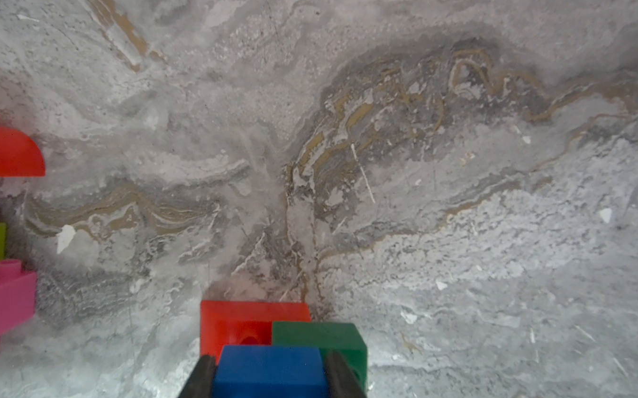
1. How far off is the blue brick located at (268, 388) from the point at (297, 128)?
9.7 centimeters
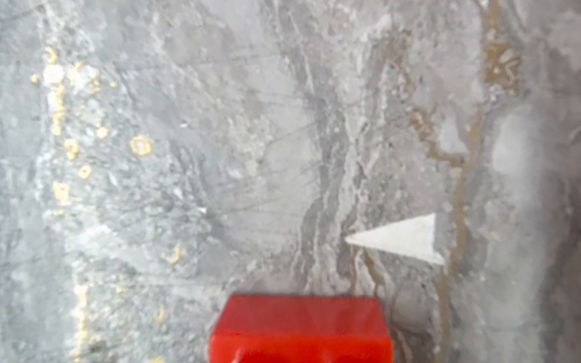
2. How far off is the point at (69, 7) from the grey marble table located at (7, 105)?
2.4 centimeters
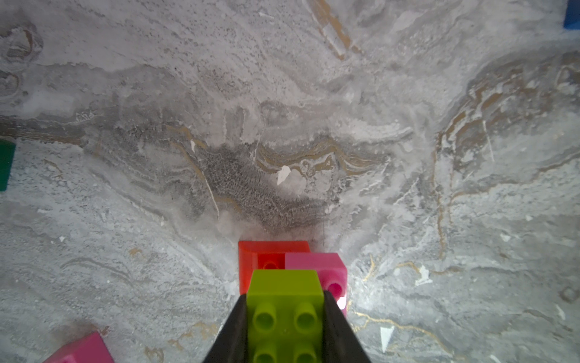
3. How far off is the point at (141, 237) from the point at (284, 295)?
11.5 centimeters
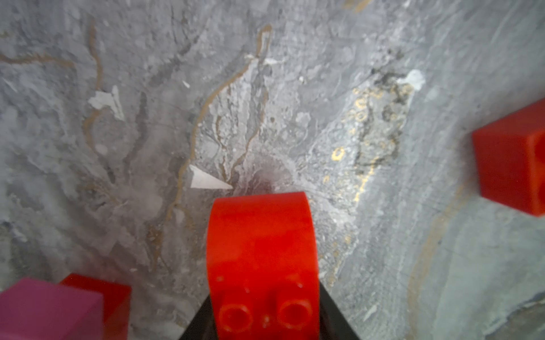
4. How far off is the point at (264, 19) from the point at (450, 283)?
14.8 centimeters
